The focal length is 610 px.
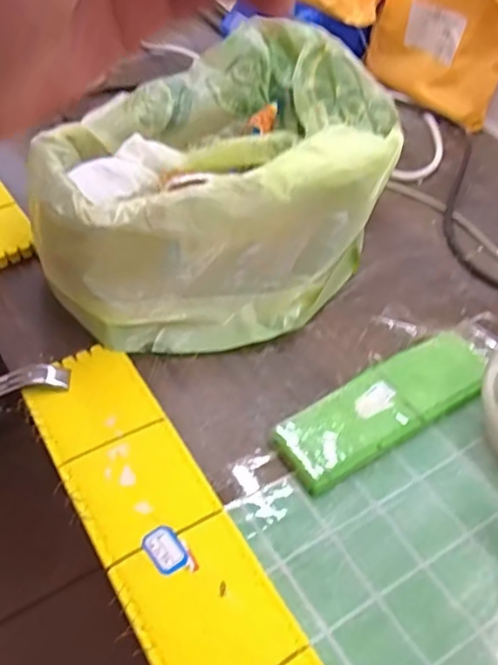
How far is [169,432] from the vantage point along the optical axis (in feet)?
1.38

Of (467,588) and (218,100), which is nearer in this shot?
(467,588)

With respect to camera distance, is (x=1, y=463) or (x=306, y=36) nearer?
(x=306, y=36)

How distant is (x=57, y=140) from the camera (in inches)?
19.05

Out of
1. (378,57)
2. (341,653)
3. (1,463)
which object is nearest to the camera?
(341,653)

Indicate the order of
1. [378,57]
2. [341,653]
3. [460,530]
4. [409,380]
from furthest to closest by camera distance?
[378,57], [409,380], [460,530], [341,653]

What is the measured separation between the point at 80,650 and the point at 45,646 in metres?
0.06

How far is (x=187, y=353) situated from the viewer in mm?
478

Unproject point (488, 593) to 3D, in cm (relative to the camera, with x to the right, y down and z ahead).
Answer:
(14.7, 16.0, 36.6)

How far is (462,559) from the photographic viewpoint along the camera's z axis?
1.248 feet

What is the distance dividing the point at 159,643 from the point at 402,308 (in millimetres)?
332

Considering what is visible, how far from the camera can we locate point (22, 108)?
0.22 metres

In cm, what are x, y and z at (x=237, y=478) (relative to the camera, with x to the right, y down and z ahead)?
(-0.8, 10.0, 41.2)

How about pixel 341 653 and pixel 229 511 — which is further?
pixel 229 511

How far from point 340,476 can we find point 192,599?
128mm

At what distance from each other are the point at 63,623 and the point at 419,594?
809 millimetres

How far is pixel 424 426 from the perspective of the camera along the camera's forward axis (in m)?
0.44

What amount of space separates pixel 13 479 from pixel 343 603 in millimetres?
880

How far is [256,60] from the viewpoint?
0.55 meters

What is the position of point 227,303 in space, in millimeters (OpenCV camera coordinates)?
(-18, -24, 500)

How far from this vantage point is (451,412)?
450mm

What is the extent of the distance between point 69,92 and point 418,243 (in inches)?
16.46

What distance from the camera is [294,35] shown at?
0.55m
